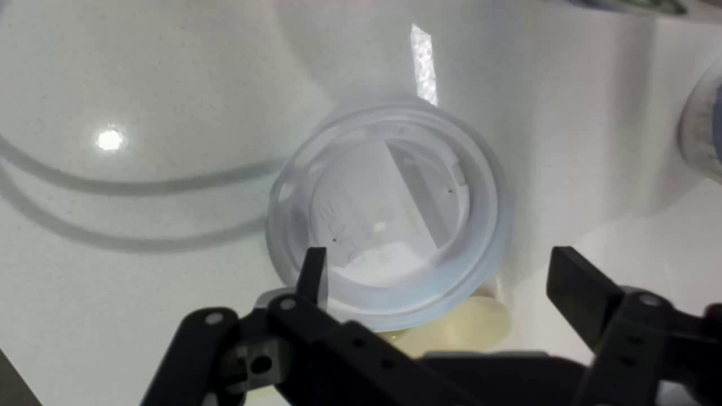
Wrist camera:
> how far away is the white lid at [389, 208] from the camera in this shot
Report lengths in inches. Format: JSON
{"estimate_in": 6.6}
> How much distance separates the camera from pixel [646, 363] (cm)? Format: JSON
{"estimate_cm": 8.5}
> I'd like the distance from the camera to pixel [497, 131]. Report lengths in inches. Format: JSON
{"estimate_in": 6.4}
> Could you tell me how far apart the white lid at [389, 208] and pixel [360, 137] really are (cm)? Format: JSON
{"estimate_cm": 3.2}
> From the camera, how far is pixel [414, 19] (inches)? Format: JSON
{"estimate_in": 5.6}
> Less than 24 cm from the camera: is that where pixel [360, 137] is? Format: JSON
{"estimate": true}
